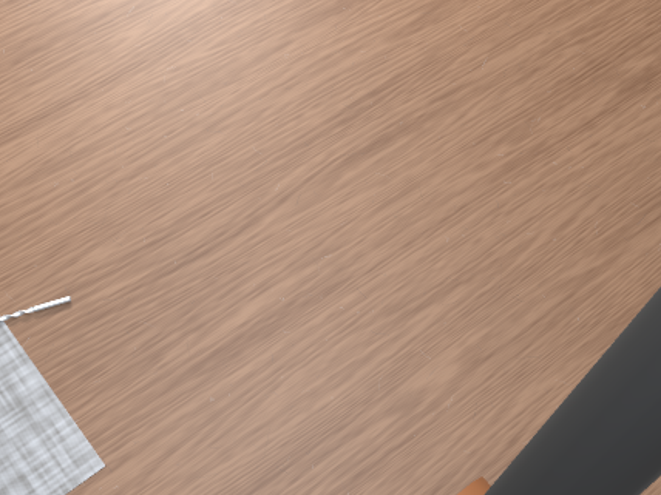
1. Has pixel (637, 443) got more than 700 mm of space between it and the camera? Reply YES or NO.
NO
2. what is distance between pixel (637, 443) and pixel (230, 3)
Tell me briefly.
Roughly 537 mm in a straight line.
3. How far back is pixel (643, 47) relative to pixel (19, 313), as seen by the camera? Answer in a sentence.
That's about 108 mm.
4. Estimate the distance that separates pixel (559, 335) and pixel (579, 447). Answer in a sentence.
The distance is about 315 mm.
5. Of pixel (559, 335) and pixel (230, 3), which lies nearer to the camera? Tell me briefly.
Pixel (559, 335), it seems.
6. Tell me the distance from the viewpoint to pixel (579, 447). Tell me briefly.
About 344 mm.
7. what depth is pixel (93, 403) at
Answer in a sentence.
It's roughly 630 mm from the lens.
8. Compute the norm of the vector from pixel (93, 403) to pixel (643, 47). Tell me briefly.
approx 470 mm
